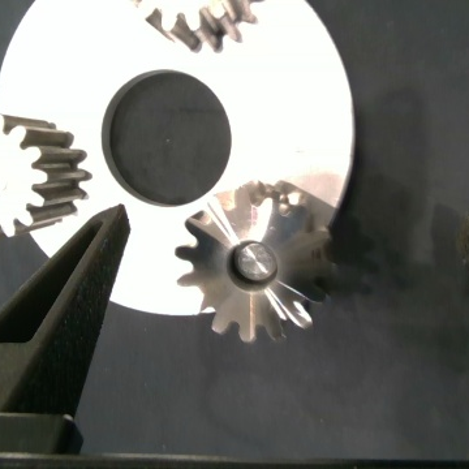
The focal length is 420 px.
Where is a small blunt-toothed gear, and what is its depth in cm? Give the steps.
Location: (7, 167)
Endpoints: (0, 231), (17, 117)
Apparent size = √((17 - 0)² + (231 - 117)²) = 115 px
Real size ≈ 4.0 cm
Depth = focal length · real size / apparent size = 420 · 4.0 / 115 = 14.6 cm
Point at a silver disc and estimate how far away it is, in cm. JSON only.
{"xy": [85, 47], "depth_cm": 15.4}
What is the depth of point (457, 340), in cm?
17.0
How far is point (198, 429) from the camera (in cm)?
18.8
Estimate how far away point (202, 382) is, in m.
0.183
